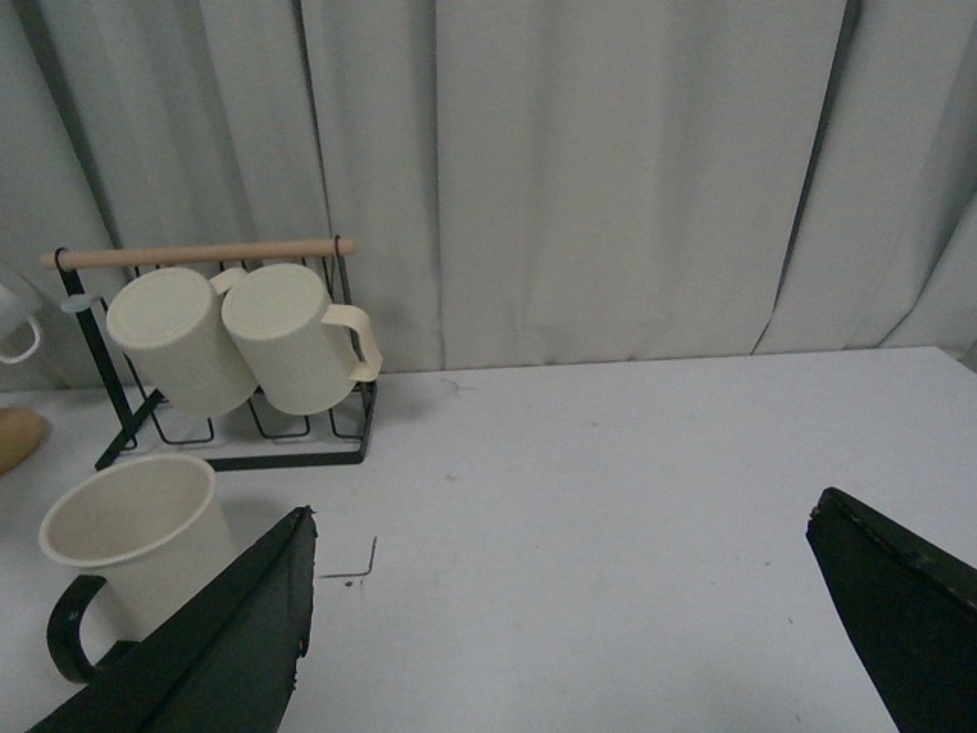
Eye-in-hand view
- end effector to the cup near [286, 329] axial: 0.305 meters
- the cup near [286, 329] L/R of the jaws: left
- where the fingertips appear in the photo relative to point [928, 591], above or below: above
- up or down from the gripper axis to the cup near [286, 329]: down
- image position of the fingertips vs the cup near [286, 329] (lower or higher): lower
